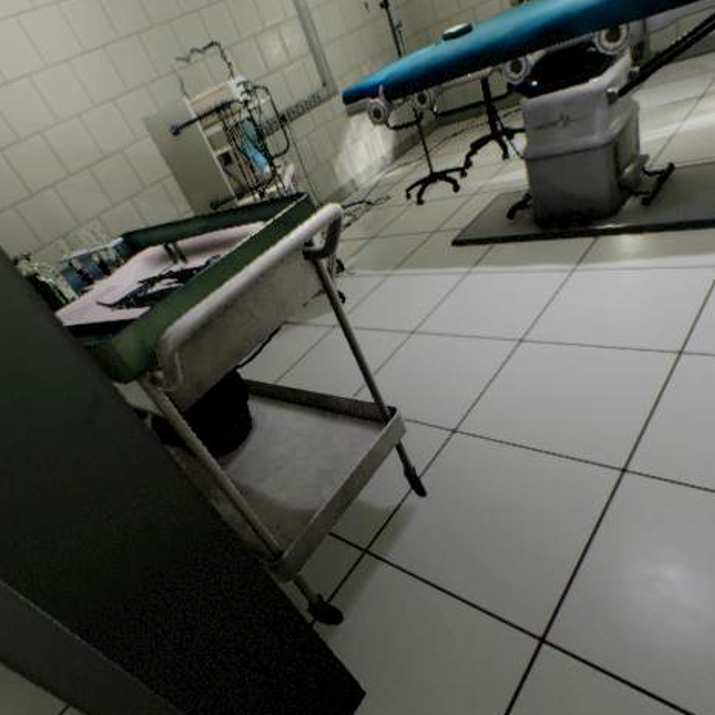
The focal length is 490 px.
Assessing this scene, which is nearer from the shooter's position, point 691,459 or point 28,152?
point 691,459

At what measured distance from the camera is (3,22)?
266 cm

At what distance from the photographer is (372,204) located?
4017 mm

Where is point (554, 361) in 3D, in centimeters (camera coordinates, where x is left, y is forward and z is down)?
(-67, 172, 2)

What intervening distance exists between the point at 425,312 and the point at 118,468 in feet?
6.15

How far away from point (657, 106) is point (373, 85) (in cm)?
210

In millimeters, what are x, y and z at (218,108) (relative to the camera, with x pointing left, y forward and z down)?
(590, 2139, -1035)

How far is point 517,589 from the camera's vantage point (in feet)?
3.63

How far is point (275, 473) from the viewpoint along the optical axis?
137 cm

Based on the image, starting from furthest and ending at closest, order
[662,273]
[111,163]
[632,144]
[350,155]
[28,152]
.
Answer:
[350,155], [111,163], [28,152], [632,144], [662,273]

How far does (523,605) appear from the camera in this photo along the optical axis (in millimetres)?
1072

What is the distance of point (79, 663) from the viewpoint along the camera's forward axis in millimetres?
565

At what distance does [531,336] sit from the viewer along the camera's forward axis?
6.17 ft

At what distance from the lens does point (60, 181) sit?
114 inches

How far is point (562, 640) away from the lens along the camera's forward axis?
3.24ft

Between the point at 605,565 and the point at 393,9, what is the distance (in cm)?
518

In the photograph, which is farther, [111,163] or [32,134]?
[111,163]

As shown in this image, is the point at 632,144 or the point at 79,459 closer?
the point at 79,459

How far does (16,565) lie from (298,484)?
0.82 meters

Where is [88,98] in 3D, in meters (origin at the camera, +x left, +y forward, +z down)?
(1.60, 2.98, -1.52)

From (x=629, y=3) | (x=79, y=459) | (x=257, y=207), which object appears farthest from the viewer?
(x=629, y=3)

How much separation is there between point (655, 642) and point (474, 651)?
0.35 m

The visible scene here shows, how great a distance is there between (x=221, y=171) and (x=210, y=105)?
27cm
